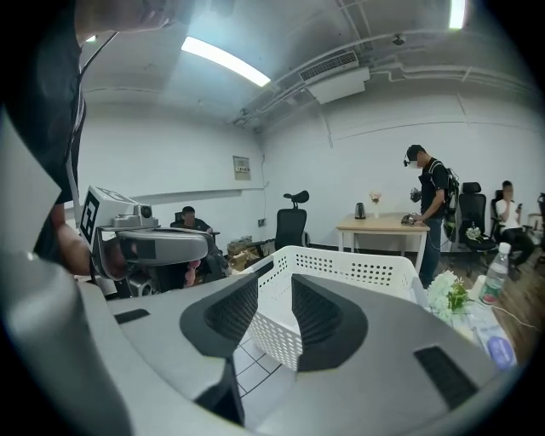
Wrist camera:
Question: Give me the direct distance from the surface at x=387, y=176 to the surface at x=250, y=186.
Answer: approx. 2.85 metres

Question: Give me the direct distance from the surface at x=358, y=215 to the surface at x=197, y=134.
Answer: approx. 3.19 metres

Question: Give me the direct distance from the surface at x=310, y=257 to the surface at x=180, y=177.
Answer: approx. 2.50 metres

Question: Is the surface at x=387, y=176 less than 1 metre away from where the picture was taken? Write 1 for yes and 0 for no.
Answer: 0

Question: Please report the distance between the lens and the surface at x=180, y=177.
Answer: approx. 1.96 metres

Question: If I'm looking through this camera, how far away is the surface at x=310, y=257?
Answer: approx. 0.39 metres

